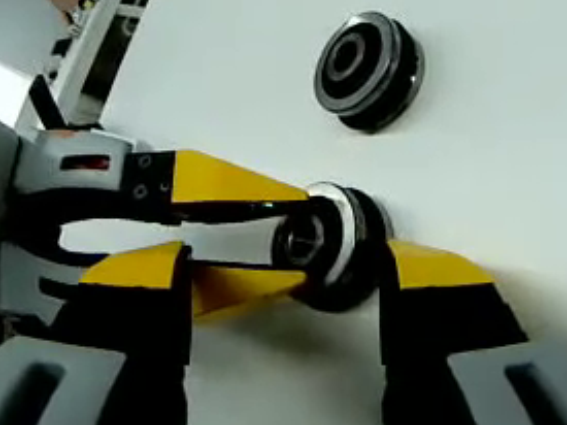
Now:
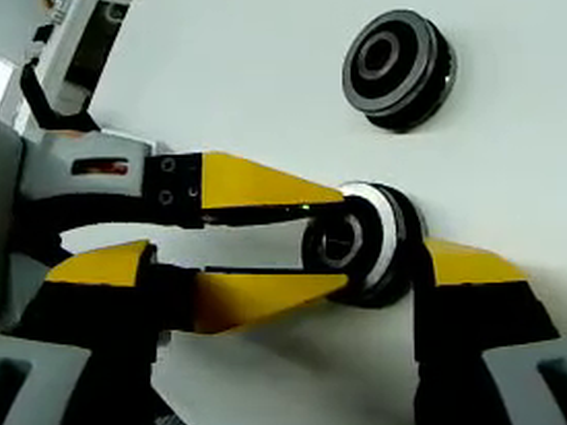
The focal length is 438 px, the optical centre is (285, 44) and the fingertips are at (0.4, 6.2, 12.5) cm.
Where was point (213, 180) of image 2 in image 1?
[184, 176]
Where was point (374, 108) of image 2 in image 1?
[340, 108]
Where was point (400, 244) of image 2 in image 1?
[359, 244]
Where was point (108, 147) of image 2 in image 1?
[94, 145]
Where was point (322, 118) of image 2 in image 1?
[292, 118]
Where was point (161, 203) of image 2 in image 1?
[136, 196]
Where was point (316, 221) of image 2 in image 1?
[286, 221]
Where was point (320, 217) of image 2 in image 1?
[290, 217]
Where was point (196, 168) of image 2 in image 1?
[170, 164]
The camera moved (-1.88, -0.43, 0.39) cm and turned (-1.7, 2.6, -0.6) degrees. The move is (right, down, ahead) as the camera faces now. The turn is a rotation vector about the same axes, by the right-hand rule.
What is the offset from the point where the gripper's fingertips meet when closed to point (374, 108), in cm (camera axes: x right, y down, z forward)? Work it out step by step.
In image 1: (340, 108)
Lens distortion: small
Without the rotation = (340, 108) rotated by (1.7, -2.6, 0.6) degrees = (319, 95)
Parallax in x = 319 − 374 = -55 px
Pixels from centre = 319 − 285 = 34 px
Depth = (focal length × move right − pixels from centre × move ahead) / parallax = (438 × (-1.88) − 34 × 0.39) / (-55) = (-823.44 − 13.26) / (-55) = -836.7 / (-55) = 15.2 cm
Right of the camera = (x − centre x) × depth / focal length = (374 − 285) × 15.2 / 438 = 3.1 cm
Down from the camera = (y − centre y) × depth / focal length = (108 − 44) × 15.2 / 438 = 2.2 cm
Offset = (right, down, depth) − fingertips = (3.1, 2.2, 15.2) − (0.4, 6.2, 12.5) = (2.7, -4.0, 2.7) cm
Between the fingers? no
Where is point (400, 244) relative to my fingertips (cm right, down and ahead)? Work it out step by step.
In image 1: (359, 244)
Lens distortion: too large to triangulate
Depth ≈ 11.8 cm
Right of the camera ≈ 3.4 cm
Down from the camera ≈ 6.0 cm
Offset = (right, down, depth) − fingertips = (3.4, 6.0, 11.8) − (0.4, 6.2, 12.5) = (3.0, -0.2, -0.7) cm
Between the fingers? maybe
